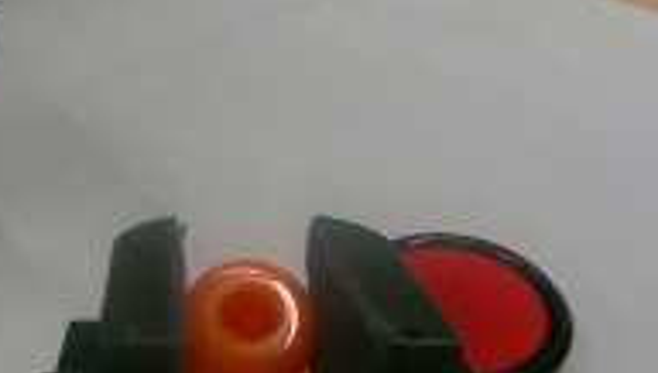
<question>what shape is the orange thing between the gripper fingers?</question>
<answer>round, with a hollow in the middle</answer>
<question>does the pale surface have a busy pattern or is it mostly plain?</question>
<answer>mostly plain, with a faint line</answer>
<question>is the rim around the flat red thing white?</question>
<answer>no, the rim around the red thing is black.</answer>
<question>From the camera, how far is the spot at 248,357?</question>
<answer>92 millimetres.</answer>
